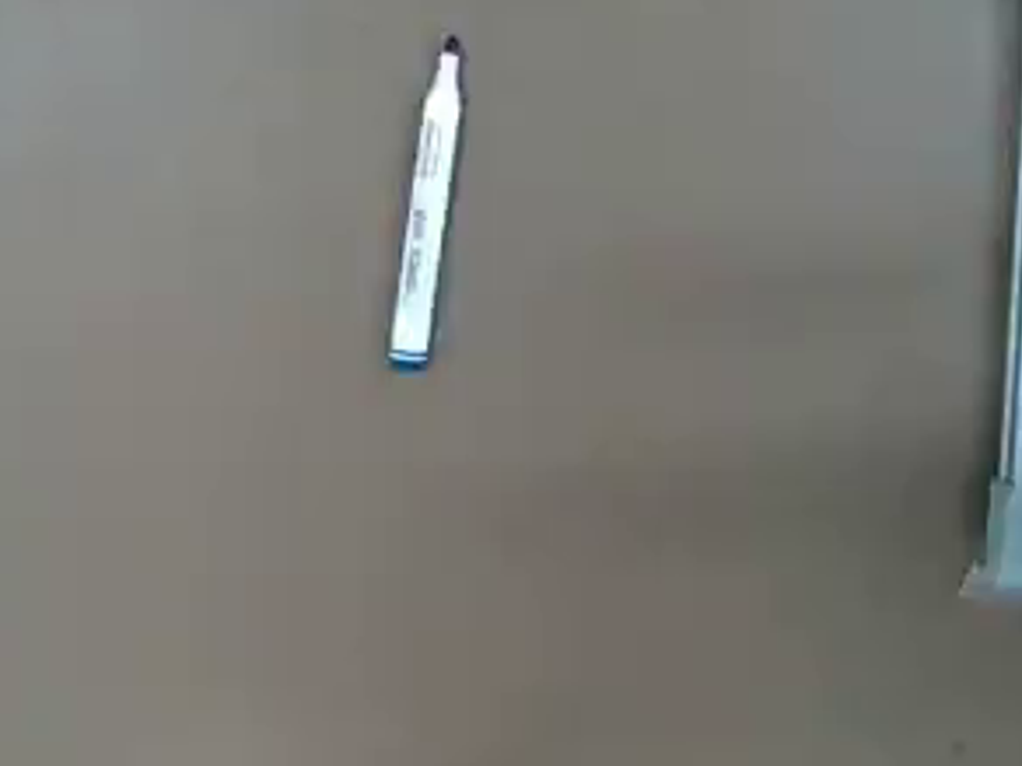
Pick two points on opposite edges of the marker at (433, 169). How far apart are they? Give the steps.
Physical size ≈ 13.8 cm
Endpoints: (407, 370), (451, 37)
Size in pixels = √((451 - 407)² + (370 - 37)²) = 336 px
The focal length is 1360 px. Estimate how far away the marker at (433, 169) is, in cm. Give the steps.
Depth = focal length × physical size / size in pixels = 1360 × 13.8 / 336 = 55.9 cm
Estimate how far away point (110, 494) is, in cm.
59.9
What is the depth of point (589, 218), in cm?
57.1
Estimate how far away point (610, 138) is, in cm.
56.4
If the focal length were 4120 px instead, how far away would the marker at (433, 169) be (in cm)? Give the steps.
Depth = focal length × physical size / size in pixels = 4120 × 13.8 / 336 = 169.2 cm
